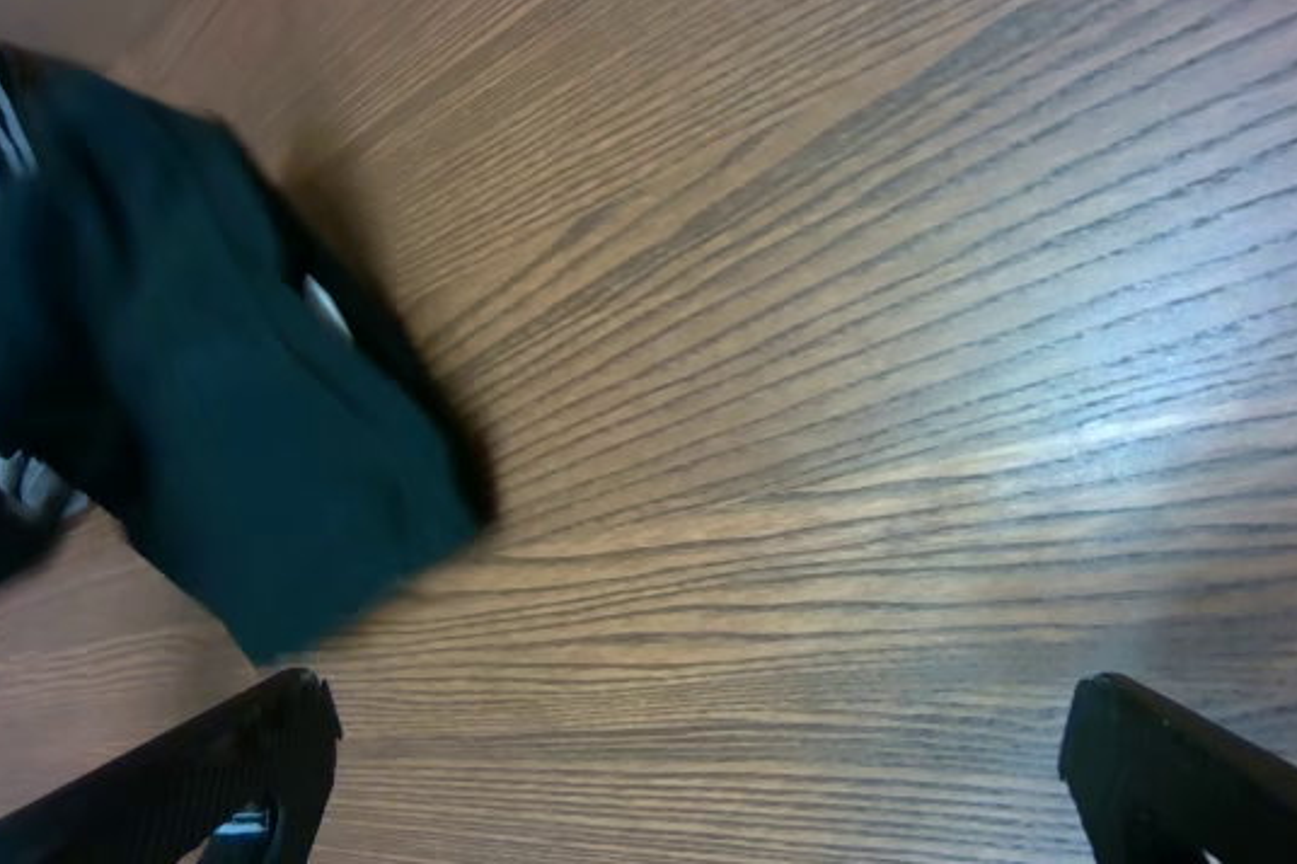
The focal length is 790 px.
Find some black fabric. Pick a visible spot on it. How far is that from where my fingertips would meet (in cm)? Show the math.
Where the fingertips would meet: pixel (698, 713), depth ≈ 9.5 cm
Black fabric: pixel (143, 364), depth ≈ 33.9 cm
Ahead = object depth - fingertip depth = 33.9 - 9.5 = 24.4 cm
Right of the fingertips ≈ -24.2 cm
Down from the fingertips ≈ -6.1 cm
Total distance = √(ahead² + right² + down²) = √(24.4² + (-24.2)² + (-6.1)²) = 34.9 cm
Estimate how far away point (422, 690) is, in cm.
34.9
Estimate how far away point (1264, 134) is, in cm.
19.0
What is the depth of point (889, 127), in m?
0.24
